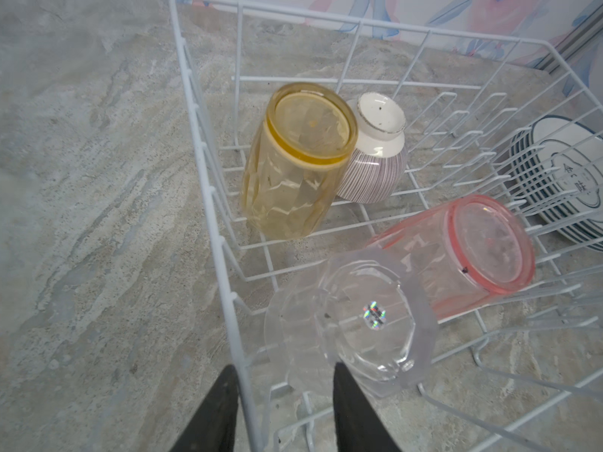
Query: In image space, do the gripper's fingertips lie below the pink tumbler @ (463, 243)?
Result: yes
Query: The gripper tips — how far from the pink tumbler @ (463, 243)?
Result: approx. 5.2 in
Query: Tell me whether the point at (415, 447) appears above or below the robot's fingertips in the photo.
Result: below
